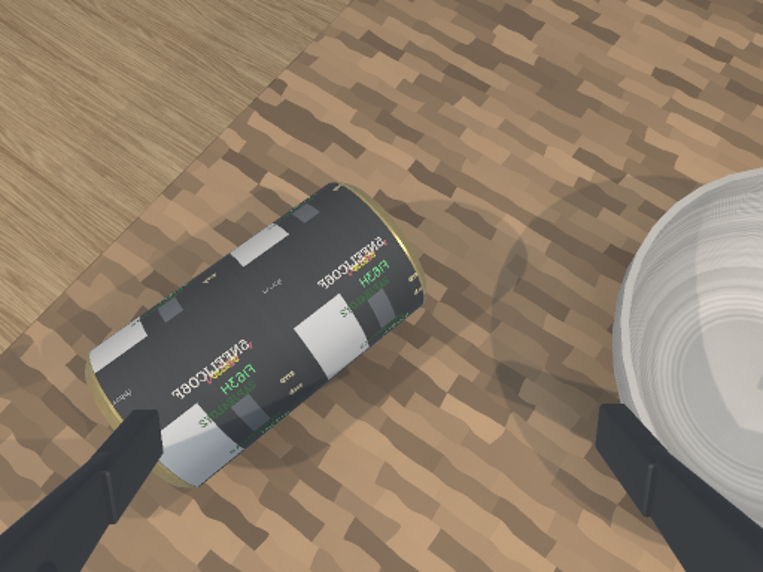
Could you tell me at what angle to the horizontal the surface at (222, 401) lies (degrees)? 40 degrees
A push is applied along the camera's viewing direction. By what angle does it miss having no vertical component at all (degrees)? 69 degrees
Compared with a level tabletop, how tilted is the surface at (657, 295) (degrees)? 43 degrees
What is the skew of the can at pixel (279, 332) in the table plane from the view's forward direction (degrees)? 48 degrees
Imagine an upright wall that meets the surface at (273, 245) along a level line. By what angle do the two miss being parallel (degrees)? 65 degrees
